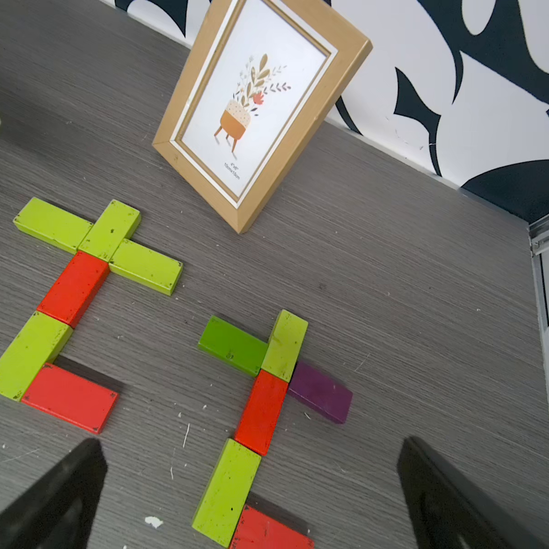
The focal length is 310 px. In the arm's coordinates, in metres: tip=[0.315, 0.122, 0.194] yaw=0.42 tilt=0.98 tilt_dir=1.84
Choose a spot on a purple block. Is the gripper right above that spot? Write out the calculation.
Purple block: at (314, 387)
Spot straight below the gripper: (212, 455)
Error right in the image ≈ 0.088 m
Error up in the image ≈ 0.052 m
Image right, in the arm's axes = (cos(yaw), sin(yaw)) = (cos(0.42), sin(0.42)) = (0.913, 0.408)
Image up, in the arm's axes = (-sin(yaw), cos(yaw)) = (-0.408, 0.913)
Move = error right * image right + error up * image up = 0.088 * (0.913, 0.408) + 0.052 * (-0.408, 0.913) = (0.059, 0.083) m
New position = tip + move = (0.315, 0.122) + (0.059, 0.083) = (0.374, 0.205) m
Distance to move = sqrt(0.059^2 + 0.083^2) = 0.102 m
Lined up (within 0.02 m)? 0.102 >= 0.02, so no
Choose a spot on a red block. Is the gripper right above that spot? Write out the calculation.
Red block: at (61, 393)
Spot straight below the gripper: (212, 455)
Error right in the image ≈ -0.117 m
Error up in the image ≈ 0.038 m
Image right, in the arm's axes = (cos(yaw), sin(yaw)) = (cos(0.42), sin(0.42)) = (0.913, 0.408)
Image up, in the arm's axes = (-sin(yaw), cos(yaw)) = (-0.408, 0.913)
Move = error right * image right + error up * image up = -0.117 * (0.913, 0.408) + 0.038 * (-0.408, 0.913) = (-0.122, -0.013) m
New position = tip + move = (0.315, 0.122) + (-0.122, -0.013) = (0.193, 0.109) m
Distance to move = sqrt((-0.122)^2 + (-0.013)^2) = 0.123 m
Lined up (within 0.02 m)? 0.123 >= 0.02, so no
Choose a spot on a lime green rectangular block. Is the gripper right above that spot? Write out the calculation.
Lime green rectangular block: at (46, 222)
Spot straight below the gripper: (212, 455)
Error right in the image ≈ -0.168 m
Error up in the image ≈ 0.176 m
Image right, in the arm's axes = (cos(yaw), sin(yaw)) = (cos(0.42), sin(0.42)) = (0.913, 0.408)
Image up, in the arm's axes = (-sin(yaw), cos(yaw)) = (-0.408, 0.913)
Move = error right * image right + error up * image up = -0.168 * (0.913, 0.408) + 0.176 * (-0.408, 0.913) = (-0.225, 0.092) m
New position = tip + move = (0.315, 0.122) + (-0.225, 0.092) = (0.090, 0.214) m
Distance to move = sqrt((-0.225)^2 + 0.092^2) = 0.243 m
Lined up (within 0.02 m)? 0.243 >= 0.02, so no
